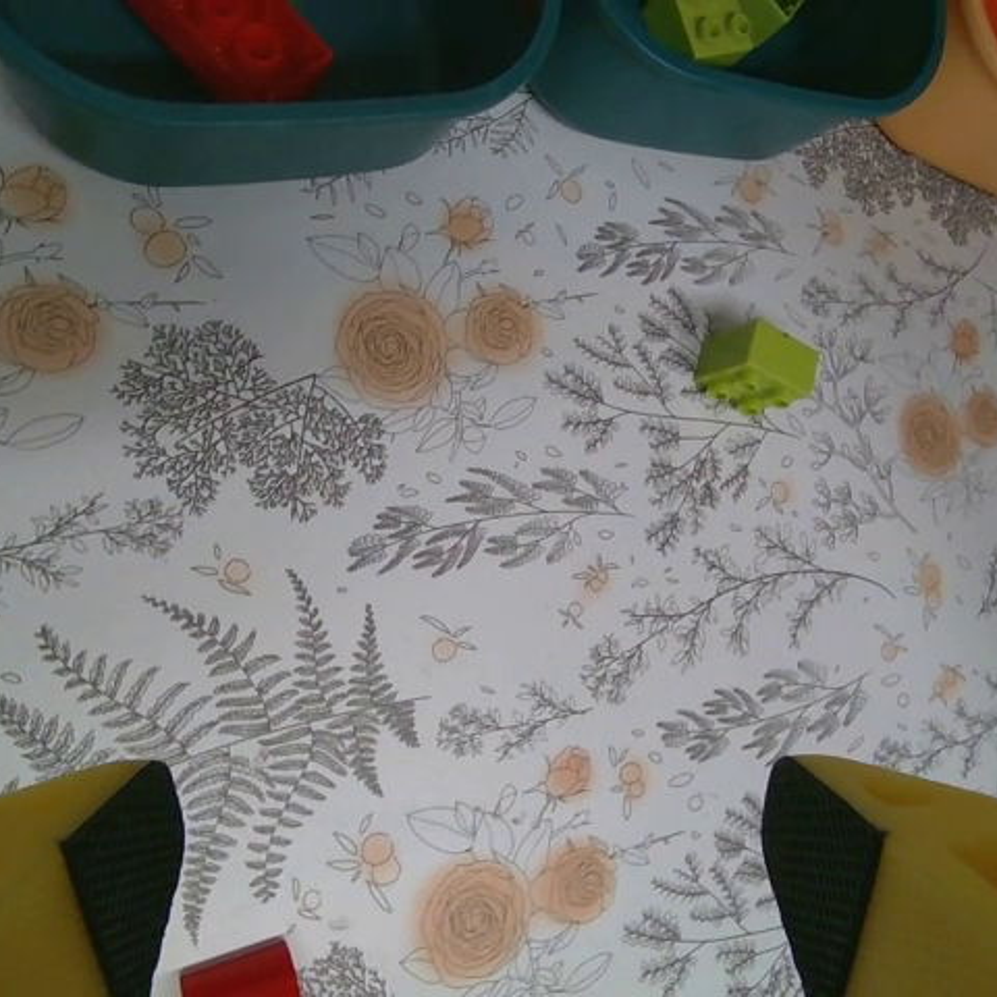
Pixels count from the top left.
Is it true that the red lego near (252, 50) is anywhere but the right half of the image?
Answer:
Yes
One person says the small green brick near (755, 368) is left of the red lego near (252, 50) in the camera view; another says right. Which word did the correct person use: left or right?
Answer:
Right
